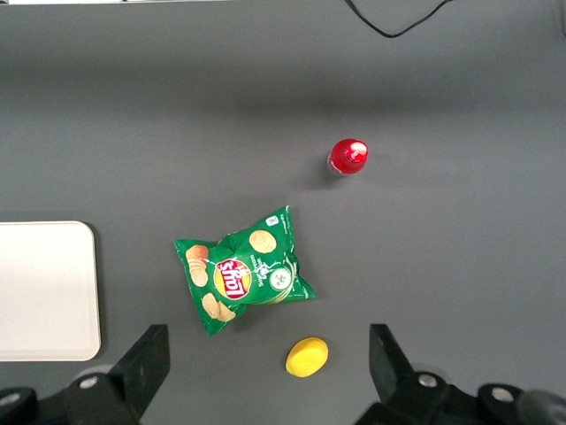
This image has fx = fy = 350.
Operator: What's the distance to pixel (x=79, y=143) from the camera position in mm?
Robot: It's roughly 597 mm from the lens.
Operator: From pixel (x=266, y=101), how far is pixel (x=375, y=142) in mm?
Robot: Estimated: 198 mm.
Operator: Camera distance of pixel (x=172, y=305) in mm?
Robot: 619 mm.
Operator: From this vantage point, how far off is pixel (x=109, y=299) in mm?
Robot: It's roughly 618 mm from the lens.
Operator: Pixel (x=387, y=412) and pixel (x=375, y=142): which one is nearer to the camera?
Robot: Pixel (x=387, y=412) is closer.
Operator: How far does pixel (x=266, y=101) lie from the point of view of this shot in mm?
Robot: Pixel (x=266, y=101) sits about 594 mm away.
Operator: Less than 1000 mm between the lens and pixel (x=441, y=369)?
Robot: Yes.
